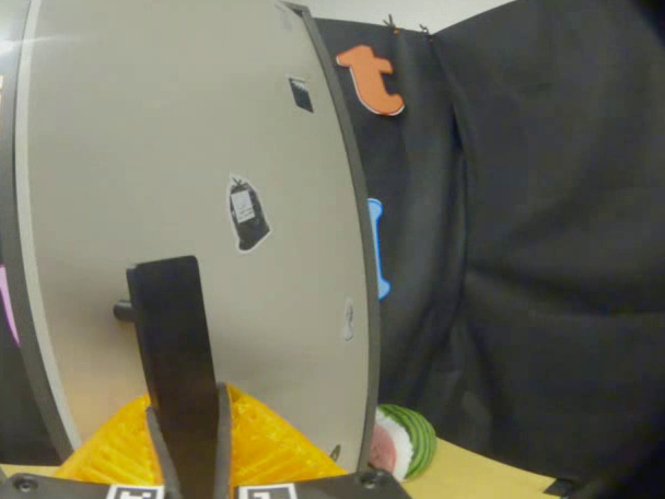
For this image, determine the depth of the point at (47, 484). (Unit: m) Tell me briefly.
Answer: The camera sees the point at (47, 484) at a depth of 0.049 m.
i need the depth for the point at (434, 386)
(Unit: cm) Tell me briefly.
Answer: In this image, the depth of the point at (434, 386) is roughly 109.5 cm.
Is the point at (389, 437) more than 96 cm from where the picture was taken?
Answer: Nope.
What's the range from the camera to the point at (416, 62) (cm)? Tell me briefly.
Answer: The point at (416, 62) lies at roughly 99.7 cm from the camera.
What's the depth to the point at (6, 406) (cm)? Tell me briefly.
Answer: The camera is separated from the point at (6, 406) by 46.5 cm.
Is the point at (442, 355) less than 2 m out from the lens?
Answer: Yep.
